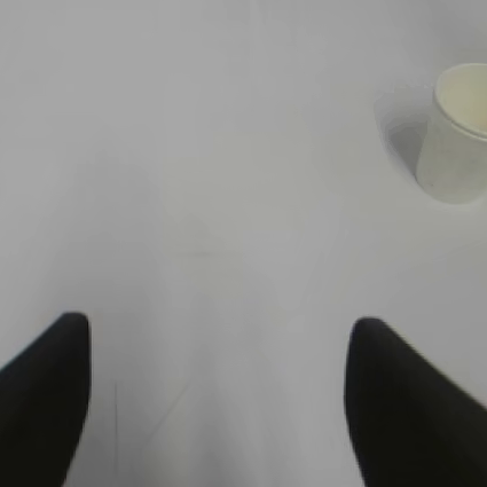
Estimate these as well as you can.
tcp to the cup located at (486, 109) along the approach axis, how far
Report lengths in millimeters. 287
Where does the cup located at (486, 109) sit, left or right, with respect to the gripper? right
